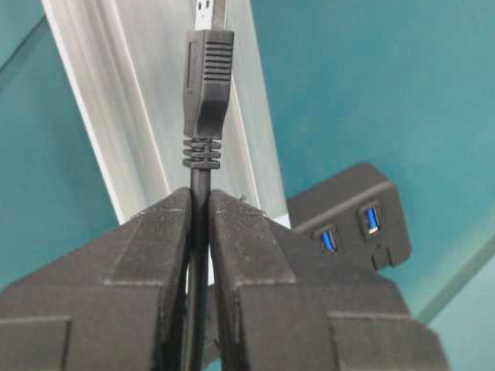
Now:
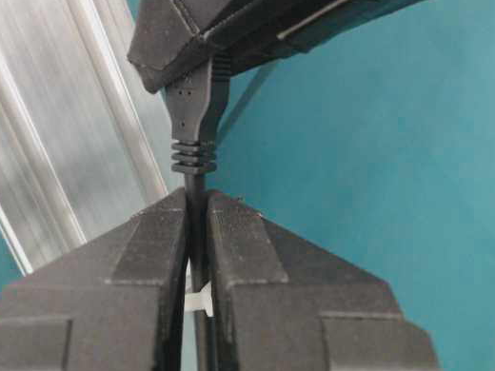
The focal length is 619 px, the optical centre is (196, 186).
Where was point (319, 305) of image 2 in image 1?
on the gripper
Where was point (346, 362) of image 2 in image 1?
on the gripper
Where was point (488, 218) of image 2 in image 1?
out of view
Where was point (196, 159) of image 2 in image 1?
moved
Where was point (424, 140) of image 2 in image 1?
out of view
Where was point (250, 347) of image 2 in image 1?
on the gripper
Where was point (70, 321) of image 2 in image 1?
on the gripper
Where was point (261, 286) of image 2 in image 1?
on the gripper
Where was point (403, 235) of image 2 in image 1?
out of view
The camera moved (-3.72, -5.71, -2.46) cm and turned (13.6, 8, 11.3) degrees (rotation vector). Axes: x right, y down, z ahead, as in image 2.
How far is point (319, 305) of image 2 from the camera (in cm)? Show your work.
In image 1: it moves with the camera, so can't triangulate
Depth by eye ≈ 8.0 cm
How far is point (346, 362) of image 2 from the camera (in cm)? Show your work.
In image 1: it moves with the camera, so can't triangulate
Depth by eye ≈ 7.1 cm
